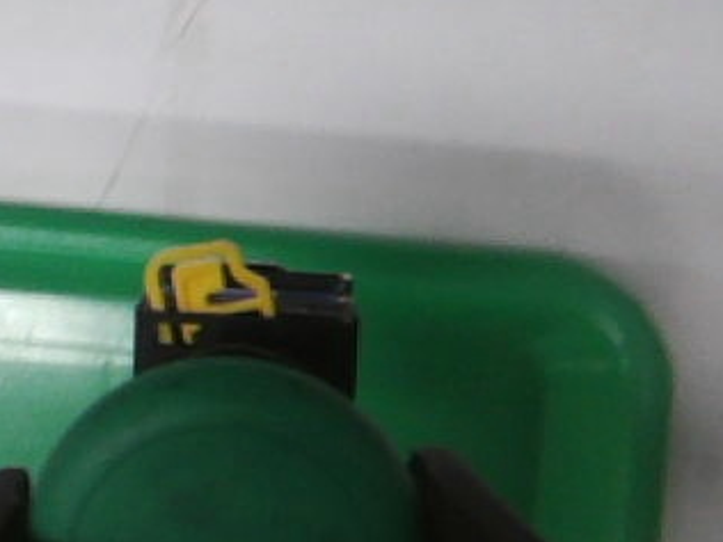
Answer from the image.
In camera coordinates, the spot at pixel (312, 92) has a depth of 0.273 meters.
As the crow flies, the spot at pixel (280, 21) to the spot at pixel (312, 92) is 0.019 meters.
The camera is separated from the spot at pixel (69, 5) by 0.267 meters.
The camera is separated from the spot at pixel (106, 367) by 0.272 meters.
